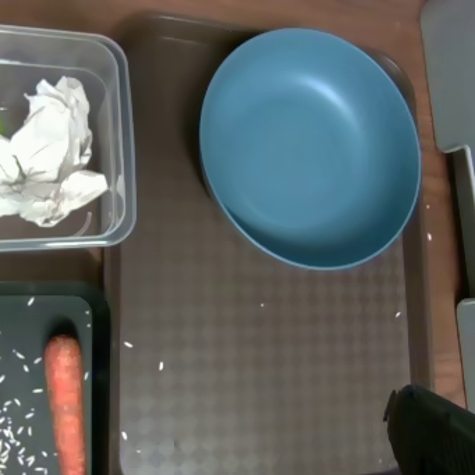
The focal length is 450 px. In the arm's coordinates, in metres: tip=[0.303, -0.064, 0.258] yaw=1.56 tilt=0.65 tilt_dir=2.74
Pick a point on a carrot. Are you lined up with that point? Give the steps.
Carrot: pixel (66, 417)
Where the gripper would land if lowered straight down: (78, 340)
Offset right in the picture ~ -0.007 m
Offset up in the picture ~ -0.053 m
Picture right, in the arm's axes = (cos(yaw), sin(yaw)) = (cos(1.56), sin(1.56)) = (0.011, 1.000)
Picture up, in the arm's axes = (-sin(yaw), cos(yaw)) = (-1.000, 0.011)
Move = offset right * picture right + offset up * picture up = -0.007 * (0.011, 1.000) + (-0.053) * (-1.000, 0.011) = (0.053, -0.008) m
New position = tip + move = (0.303, -0.064) + (0.053, -0.008) = (0.356, -0.072) m
Distance to move = sqrt(0.053**2 + (-0.008)**2) = 0.054 m
Lined up (within 0.02 m)? 0.054 >= 0.02, so no
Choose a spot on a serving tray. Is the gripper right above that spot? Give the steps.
Serving tray: pixel (258, 390)
Where the gripper would land if lowered straight down: (78, 340)
Offset right in the picture ~ 0.152 m
Offset up in the picture ~ -0.042 m
Picture right, in the arm's axes = (cos(yaw), sin(yaw)) = (cos(1.56), sin(1.56)) = (0.011, 1.000)
Picture up, in the arm's axes = (-sin(yaw), cos(yaw)) = (-1.000, 0.011)
Move = offset right * picture right + offset up * picture up = 0.152 * (0.011, 1.000) + (-0.042) * (-1.000, 0.011) = (0.044, 0.152) m
New position = tip + move = (0.303, -0.064) + (0.044, 0.152) = (0.347, 0.088) m
Distance to move = sqrt(0.044**2 + 0.152**2) = 0.158 m
Lined up (within 0.02 m)? 0.158 >= 0.02, so no
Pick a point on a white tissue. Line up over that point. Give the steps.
White tissue: pixel (29, 153)
Where the gripper would land if lowered straight down: (78, 340)
Offset right in the picture ~ -0.041 m
Offset up in the picture ~ 0.133 m
Picture right, in the arm's axes = (cos(yaw), sin(yaw)) = (cos(1.56), sin(1.56)) = (0.011, 1.000)
Picture up, in the arm's axes = (-sin(yaw), cos(yaw)) = (-1.000, 0.011)
Move = offset right * picture right + offset up * picture up = -0.041 * (0.011, 1.000) + 0.133 * (-1.000, 0.011) = (-0.133, -0.040) m
New position = tip + move = (0.303, -0.064) + (-0.133, -0.040) = (0.170, -0.104) m
Distance to move = sqrt((-0.133)**2 + (-0.040)**2) = 0.139 m
Lined up already (within 0.02 m)? 0.139 >= 0.02, so no
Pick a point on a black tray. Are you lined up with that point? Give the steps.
Black tray: pixel (20, 404)
Where the gripper would land if lowered straight down: (78, 340)
Offset right in the picture ~ -0.041 m
Offset up in the picture ~ -0.046 m
Picture right, in the arm's axes = (cos(yaw), sin(yaw)) = (cos(1.56), sin(1.56)) = (0.011, 1.000)
Picture up, in the arm's axes = (-sin(yaw), cos(yaw)) = (-1.000, 0.011)
Move = offset right * picture right + offset up * picture up = -0.041 * (0.011, 1.000) + (-0.046) * (-1.000, 0.011) = (0.046, -0.042) m
New position = tip + move = (0.303, -0.064) + (0.046, -0.042) = (0.349, -0.106) m
Distance to move = sqrt(0.046**2 + (-0.042)**2) = 0.062 m
Lined up (within 0.02 m)? 0.062 >= 0.02, so no
